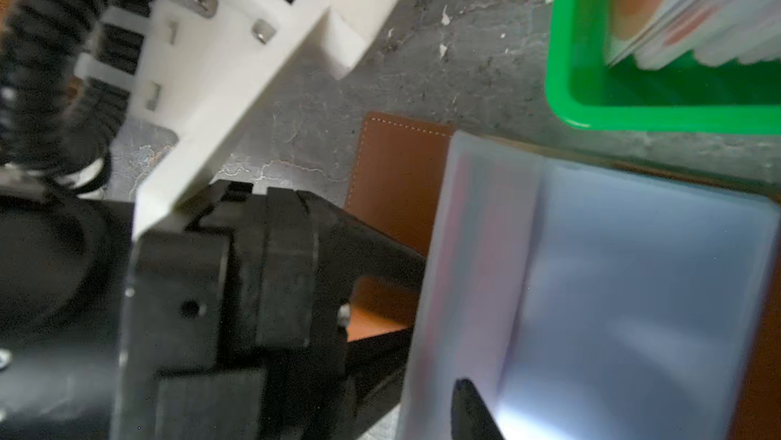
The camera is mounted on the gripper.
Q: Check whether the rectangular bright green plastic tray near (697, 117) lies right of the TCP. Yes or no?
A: Yes
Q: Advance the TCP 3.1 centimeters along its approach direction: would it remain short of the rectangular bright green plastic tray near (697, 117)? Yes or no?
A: No
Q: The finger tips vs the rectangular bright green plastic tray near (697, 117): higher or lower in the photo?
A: Lower
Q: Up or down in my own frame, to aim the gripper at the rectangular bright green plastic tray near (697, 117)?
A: Up
